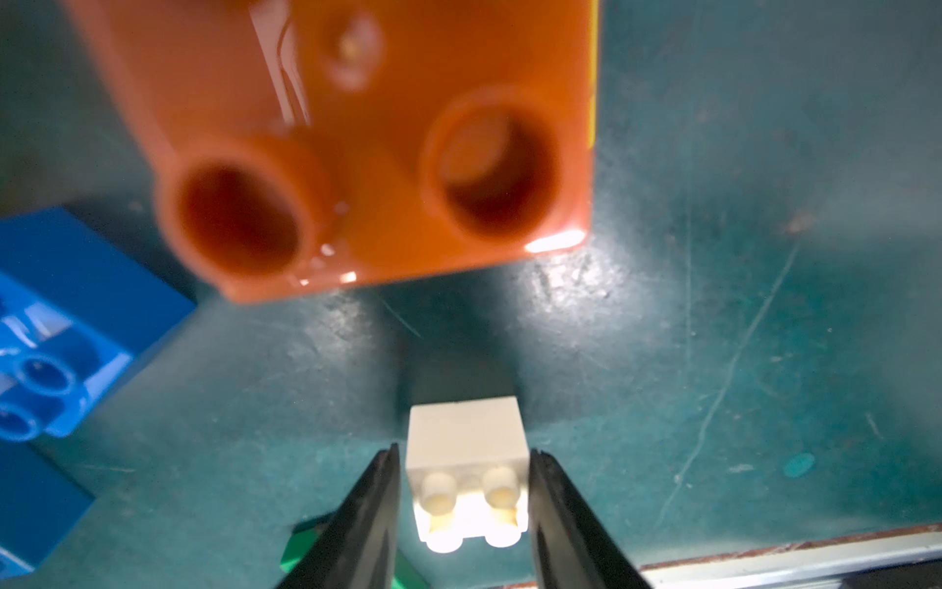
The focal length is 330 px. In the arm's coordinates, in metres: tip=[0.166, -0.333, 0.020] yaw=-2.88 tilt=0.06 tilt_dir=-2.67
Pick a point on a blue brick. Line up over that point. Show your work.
Blue brick: pixel (90, 313)
Going straight down, the gripper lands at: (466, 473)
Gap right in the picture ~ -0.072 m
Gap up in the picture ~ 0.056 m
Picture right, in the arm's axes = (cos(yaw), sin(yaw)) = (cos(-2.88), sin(-2.88)) = (-0.966, -0.259)
Picture up, in the arm's axes = (-sin(yaw), cos(yaw)) = (0.259, -0.966)
Move = gap right * picture right + gap up * picture up = -0.072 * (-0.966, -0.259) + 0.056 * (0.259, -0.966) = (0.084, -0.035) m
Target = tip + move = (0.166, -0.333) + (0.084, -0.035) = (0.250, -0.368) m
Distance to move = sqrt(0.084**2 + (-0.035)**2) = 0.091 m
Lined up to begin with (within 0.02 m)? 0.091 >= 0.02, so no
